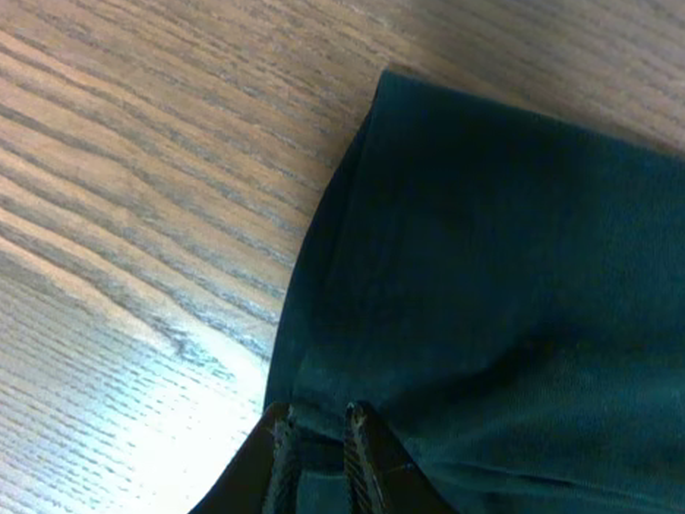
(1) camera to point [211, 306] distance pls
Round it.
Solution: 18 cm.
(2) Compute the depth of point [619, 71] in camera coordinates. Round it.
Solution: 18 cm.
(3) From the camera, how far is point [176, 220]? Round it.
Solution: 17 cm.
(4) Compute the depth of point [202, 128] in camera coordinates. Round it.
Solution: 17 cm.
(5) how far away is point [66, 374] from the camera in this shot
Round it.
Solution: 17 cm.
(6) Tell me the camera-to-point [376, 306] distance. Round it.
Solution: 18 cm.
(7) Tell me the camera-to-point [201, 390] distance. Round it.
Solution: 18 cm.
